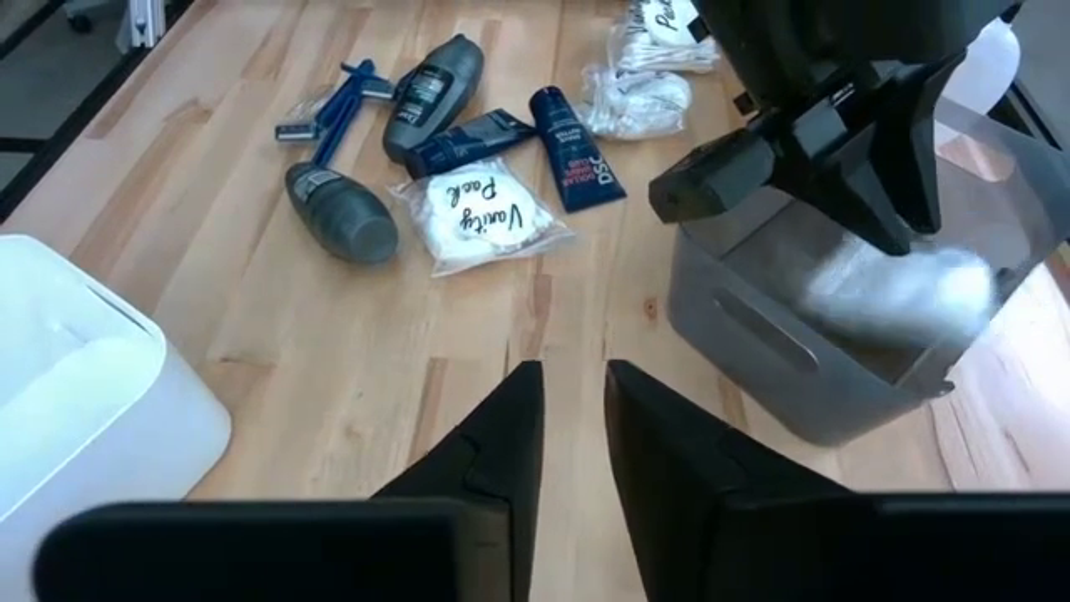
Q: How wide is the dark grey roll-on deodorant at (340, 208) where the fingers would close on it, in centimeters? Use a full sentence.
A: The dark grey roll-on deodorant at (340, 208) is approximately 4.4 centimetres in width.
